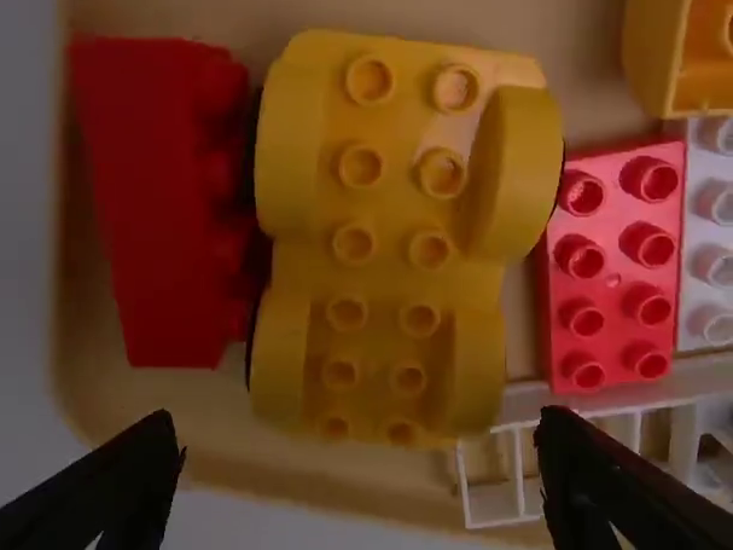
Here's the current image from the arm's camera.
Is the gripper to the left or right of the red block at pixel <155, 201> in the image?
1: left
2: right

2

Looking across the image horizontally, which side of the red studded brick at pixel <618, 266> are the gripper fingers on?
1: right
2: left

2

